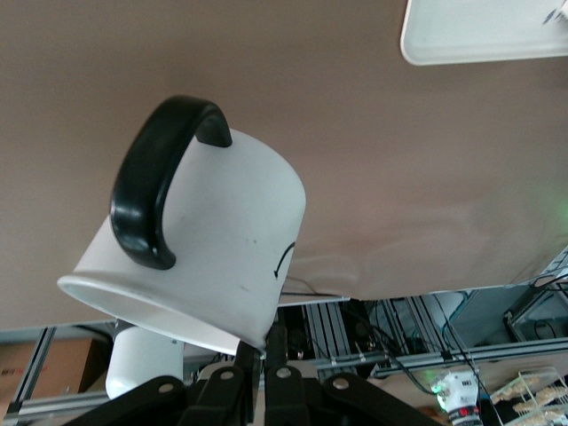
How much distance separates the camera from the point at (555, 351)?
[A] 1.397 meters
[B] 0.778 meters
A
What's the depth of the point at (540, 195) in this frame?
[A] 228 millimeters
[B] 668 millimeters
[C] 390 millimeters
B
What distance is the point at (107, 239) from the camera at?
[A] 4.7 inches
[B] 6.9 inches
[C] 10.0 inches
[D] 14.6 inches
A
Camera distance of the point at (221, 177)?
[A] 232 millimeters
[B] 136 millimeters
B
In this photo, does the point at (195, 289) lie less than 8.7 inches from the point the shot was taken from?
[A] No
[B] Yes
B
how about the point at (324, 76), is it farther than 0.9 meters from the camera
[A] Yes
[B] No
B
